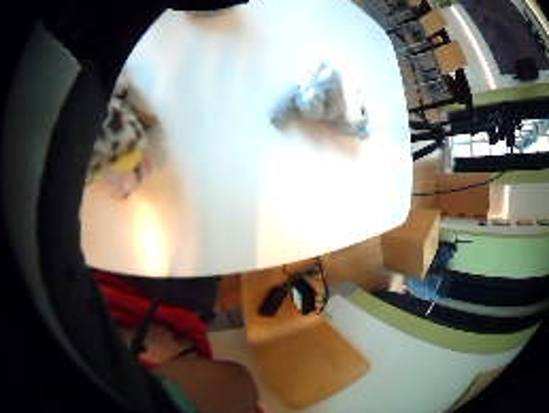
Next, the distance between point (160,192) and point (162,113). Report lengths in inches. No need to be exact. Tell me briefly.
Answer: Best guess: 4 inches.
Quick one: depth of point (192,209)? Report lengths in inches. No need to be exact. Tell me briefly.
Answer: Roughly 7 inches from the viewpoint.
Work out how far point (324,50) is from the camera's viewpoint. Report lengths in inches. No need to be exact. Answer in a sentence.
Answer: I'd estimate 8 inches.
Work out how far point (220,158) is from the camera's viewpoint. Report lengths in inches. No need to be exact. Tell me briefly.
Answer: Roughly 7 inches from the viewpoint.
